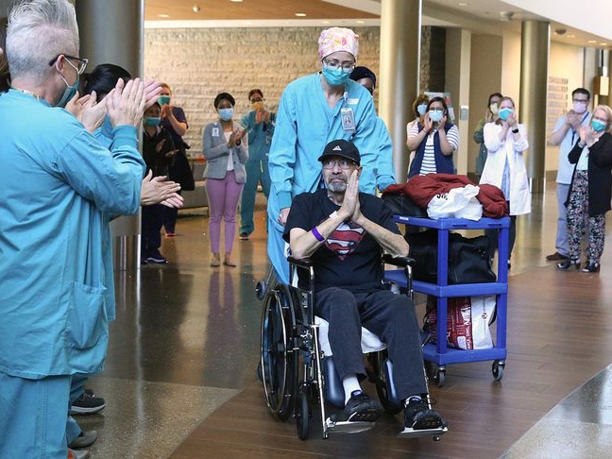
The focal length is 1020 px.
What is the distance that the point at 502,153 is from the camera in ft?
27.8

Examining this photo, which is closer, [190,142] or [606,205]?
[606,205]

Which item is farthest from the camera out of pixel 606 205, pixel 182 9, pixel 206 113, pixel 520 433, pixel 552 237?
pixel 206 113

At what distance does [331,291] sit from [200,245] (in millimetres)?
6588

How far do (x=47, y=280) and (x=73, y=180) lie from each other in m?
0.25

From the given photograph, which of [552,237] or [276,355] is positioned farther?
[552,237]

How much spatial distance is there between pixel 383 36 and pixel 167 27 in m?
8.48

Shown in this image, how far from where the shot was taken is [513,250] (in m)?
10.4

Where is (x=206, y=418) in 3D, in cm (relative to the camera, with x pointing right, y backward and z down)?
(-41, -420, 78)

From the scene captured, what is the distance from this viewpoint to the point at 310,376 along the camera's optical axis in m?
3.91

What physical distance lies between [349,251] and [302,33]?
680 inches

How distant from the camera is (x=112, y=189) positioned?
8.36 ft

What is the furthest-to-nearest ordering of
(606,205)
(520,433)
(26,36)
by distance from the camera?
(606,205), (520,433), (26,36)

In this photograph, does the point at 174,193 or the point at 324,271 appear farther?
the point at 324,271

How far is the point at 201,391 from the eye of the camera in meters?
4.64

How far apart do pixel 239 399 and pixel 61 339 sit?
204 centimetres

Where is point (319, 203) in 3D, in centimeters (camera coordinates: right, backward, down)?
(6, -434, -11)

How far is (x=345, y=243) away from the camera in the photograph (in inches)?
168

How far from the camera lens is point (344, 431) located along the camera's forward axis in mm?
3690

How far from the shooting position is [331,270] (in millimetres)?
4269

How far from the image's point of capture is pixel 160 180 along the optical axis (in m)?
2.99

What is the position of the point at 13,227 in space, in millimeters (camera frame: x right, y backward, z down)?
(-725, -2533, -6)

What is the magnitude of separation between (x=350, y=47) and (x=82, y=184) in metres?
2.31
